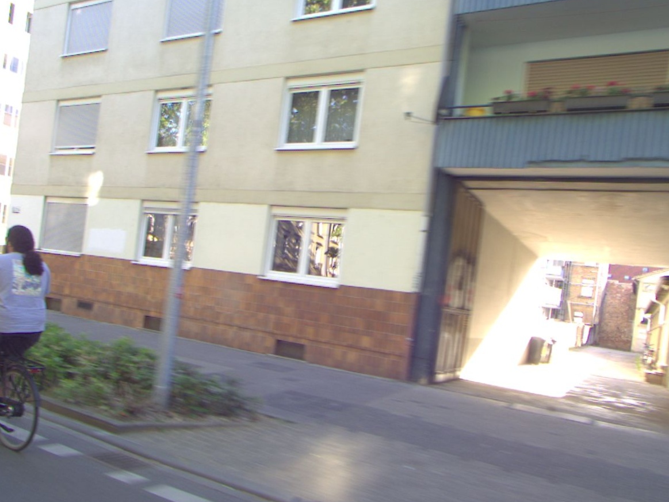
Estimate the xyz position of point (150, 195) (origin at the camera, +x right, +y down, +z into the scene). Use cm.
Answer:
(-468, -135, 1434)

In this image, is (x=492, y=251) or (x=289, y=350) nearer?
(x=289, y=350)

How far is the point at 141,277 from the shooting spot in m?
14.2

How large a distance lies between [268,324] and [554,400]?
19.6 feet

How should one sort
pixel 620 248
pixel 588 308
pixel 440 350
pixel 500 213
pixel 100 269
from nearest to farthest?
pixel 440 350
pixel 500 213
pixel 100 269
pixel 620 248
pixel 588 308

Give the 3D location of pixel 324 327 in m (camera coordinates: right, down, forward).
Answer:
(-0.22, 1.52, 11.64)

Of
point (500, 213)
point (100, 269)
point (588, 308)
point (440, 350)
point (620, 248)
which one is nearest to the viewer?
point (440, 350)

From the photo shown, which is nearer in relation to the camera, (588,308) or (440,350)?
(440,350)

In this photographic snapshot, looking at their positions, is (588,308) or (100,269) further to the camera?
(588,308)

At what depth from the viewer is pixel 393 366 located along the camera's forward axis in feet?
35.6

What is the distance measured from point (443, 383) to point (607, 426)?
3183 mm

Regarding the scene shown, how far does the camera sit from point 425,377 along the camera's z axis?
1058 centimetres

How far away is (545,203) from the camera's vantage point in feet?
39.5

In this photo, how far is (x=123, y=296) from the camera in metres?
14.4

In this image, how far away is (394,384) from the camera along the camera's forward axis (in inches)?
405

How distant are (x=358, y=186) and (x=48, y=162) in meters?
10.2

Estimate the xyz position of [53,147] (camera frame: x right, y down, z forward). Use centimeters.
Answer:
(-825, -292, 1648)

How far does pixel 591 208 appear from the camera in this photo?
468 inches

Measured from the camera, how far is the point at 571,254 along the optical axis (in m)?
19.1

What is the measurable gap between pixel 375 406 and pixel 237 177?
269 inches

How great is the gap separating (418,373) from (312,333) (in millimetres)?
2370

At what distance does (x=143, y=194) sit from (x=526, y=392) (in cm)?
1017

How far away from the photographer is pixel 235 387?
7.21m
